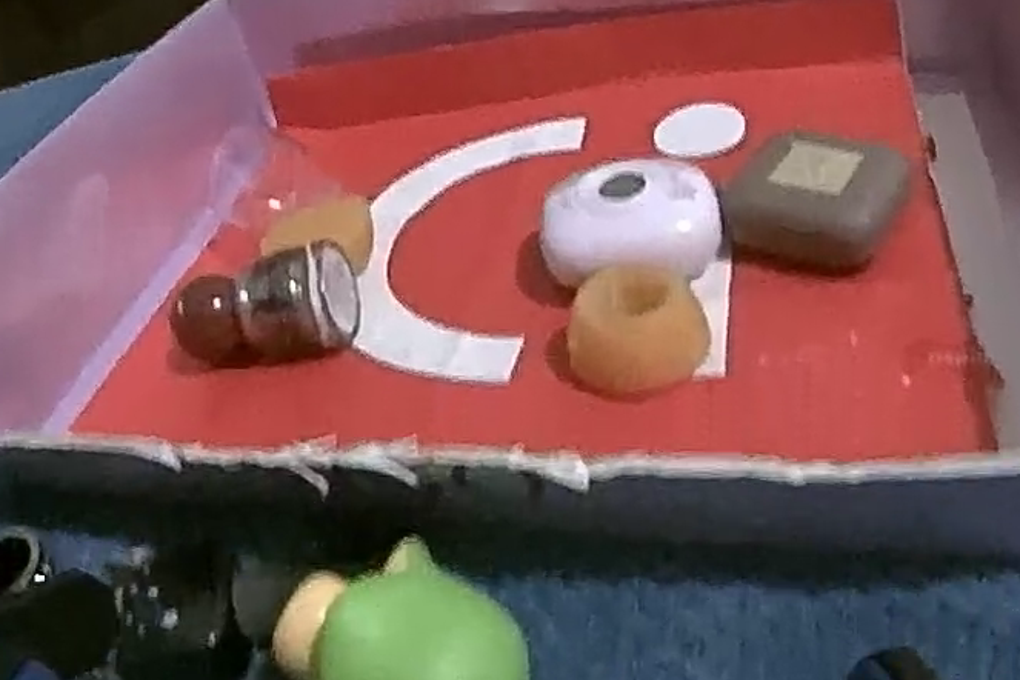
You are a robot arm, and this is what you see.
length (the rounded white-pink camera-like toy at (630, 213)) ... 5 cm
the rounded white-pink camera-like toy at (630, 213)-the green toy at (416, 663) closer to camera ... the green toy
